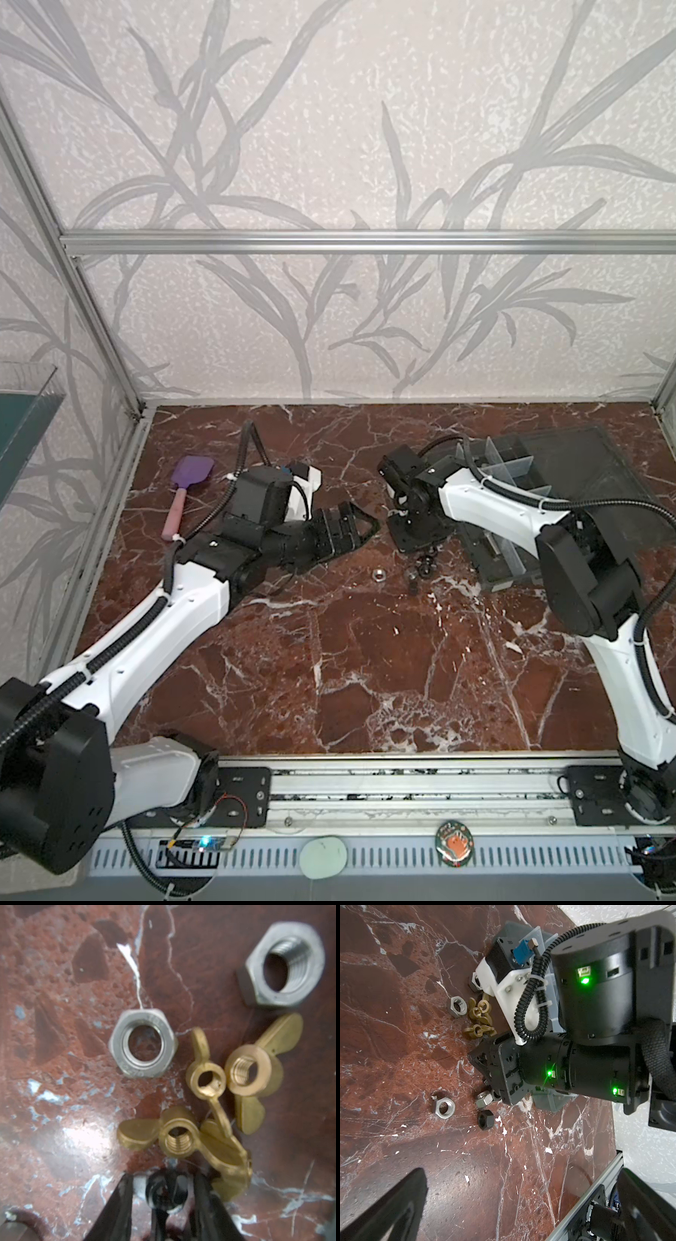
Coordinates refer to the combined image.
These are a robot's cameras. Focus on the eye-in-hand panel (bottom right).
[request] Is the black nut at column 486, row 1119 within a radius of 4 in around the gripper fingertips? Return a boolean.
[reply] false
